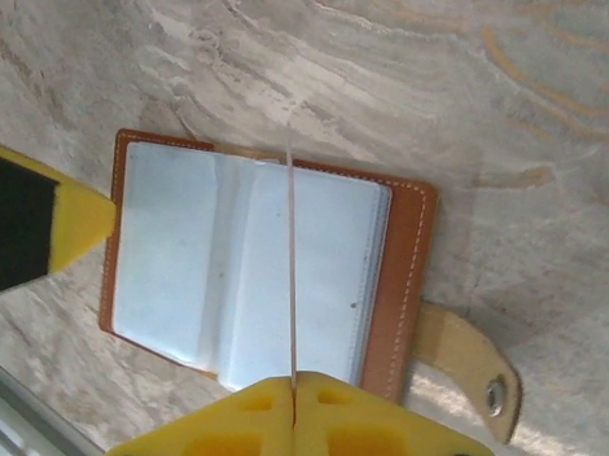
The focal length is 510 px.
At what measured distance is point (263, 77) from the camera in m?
0.206

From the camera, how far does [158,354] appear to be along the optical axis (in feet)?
0.783

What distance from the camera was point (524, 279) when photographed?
0.537 feet

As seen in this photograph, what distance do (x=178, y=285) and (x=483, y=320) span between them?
12.8cm

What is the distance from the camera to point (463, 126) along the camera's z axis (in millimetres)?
169

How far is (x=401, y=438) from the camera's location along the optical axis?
0.232 feet

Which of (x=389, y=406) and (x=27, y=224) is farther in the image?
(x=27, y=224)

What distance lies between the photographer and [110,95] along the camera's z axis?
9.97 inches

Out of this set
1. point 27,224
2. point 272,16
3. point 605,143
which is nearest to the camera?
point 605,143

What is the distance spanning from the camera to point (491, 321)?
6.68 inches

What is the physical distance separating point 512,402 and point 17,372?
296mm

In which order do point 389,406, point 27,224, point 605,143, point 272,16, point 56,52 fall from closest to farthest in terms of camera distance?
point 389,406, point 605,143, point 27,224, point 272,16, point 56,52

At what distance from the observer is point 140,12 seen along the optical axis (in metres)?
0.238

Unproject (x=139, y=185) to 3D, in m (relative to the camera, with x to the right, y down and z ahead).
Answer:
(-0.078, -0.020, 0.235)

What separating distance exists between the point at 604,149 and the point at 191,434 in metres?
0.140

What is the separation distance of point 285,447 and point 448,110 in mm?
134

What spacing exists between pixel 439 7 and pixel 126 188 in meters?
0.159

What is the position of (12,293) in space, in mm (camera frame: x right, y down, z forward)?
(-185, 41, 314)

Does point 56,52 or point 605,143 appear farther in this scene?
point 56,52

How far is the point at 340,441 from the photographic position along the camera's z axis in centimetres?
7.3

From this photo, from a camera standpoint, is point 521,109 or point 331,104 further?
point 331,104

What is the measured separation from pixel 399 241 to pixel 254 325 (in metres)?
0.069

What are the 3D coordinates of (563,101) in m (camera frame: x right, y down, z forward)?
(0.078, -0.038, 0.153)
